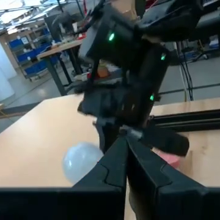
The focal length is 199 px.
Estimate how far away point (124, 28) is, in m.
0.25
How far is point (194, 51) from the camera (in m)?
3.60
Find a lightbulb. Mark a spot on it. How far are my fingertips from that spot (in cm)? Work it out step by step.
Where the fingertips would meet: at (126, 146), depth ≈ 11.0 cm
Lightbulb: at (82, 160), depth ≈ 29.3 cm
Forward = object depth - fingertip depth = 29.3 - 11.0 = 18.3 cm
Right of the fingertips ≈ -4.8 cm
Down from the fingertips ≈ 5.3 cm
Total distance = sqrt(forward^2 + right^2 + down^2) = sqrt(18.3^2 + (-4.8)^2 + 5.3^2) = 19.6 cm
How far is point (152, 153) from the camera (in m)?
0.08
